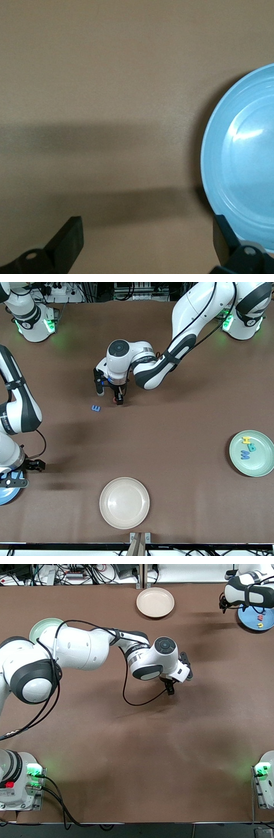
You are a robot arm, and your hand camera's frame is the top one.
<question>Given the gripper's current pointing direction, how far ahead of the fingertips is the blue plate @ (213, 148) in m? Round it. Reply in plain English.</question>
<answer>The gripper's remaining advance to be level with the blue plate @ (213, 148) is 0.06 metres.</answer>
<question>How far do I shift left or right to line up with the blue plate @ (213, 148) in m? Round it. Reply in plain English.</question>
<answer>The horizontal offset in the image from the tool tip to the blue plate @ (213, 148) is 0.06 metres to the right.</answer>
